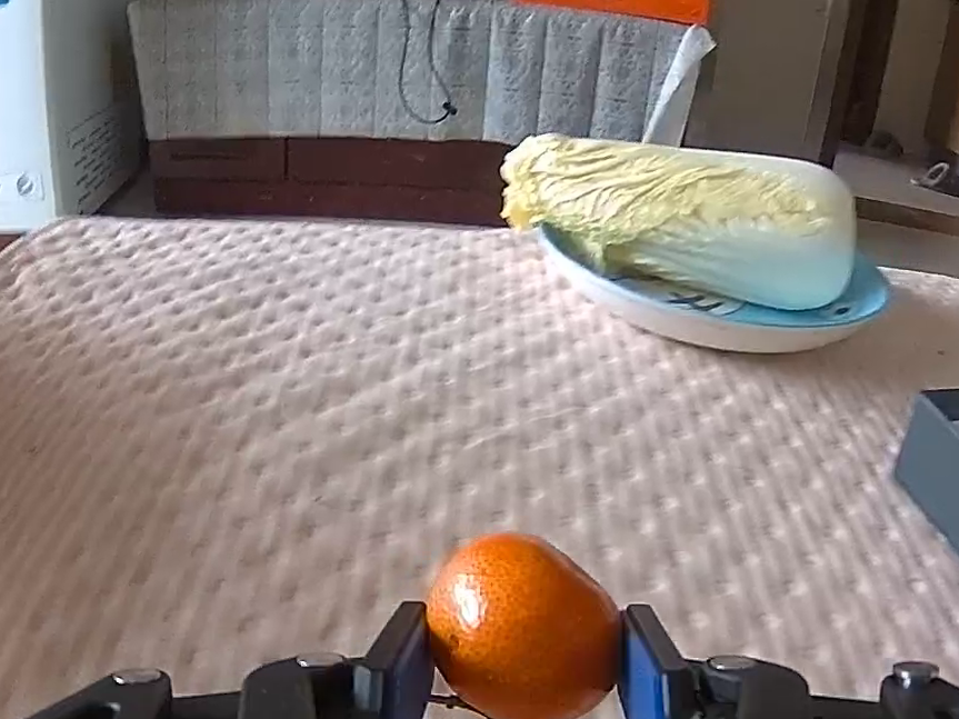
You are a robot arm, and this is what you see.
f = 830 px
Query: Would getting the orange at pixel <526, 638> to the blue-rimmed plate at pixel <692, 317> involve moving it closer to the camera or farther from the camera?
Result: farther
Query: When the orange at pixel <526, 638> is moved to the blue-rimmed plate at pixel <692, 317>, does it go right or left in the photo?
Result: right
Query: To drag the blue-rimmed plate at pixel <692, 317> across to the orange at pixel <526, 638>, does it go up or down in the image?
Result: down
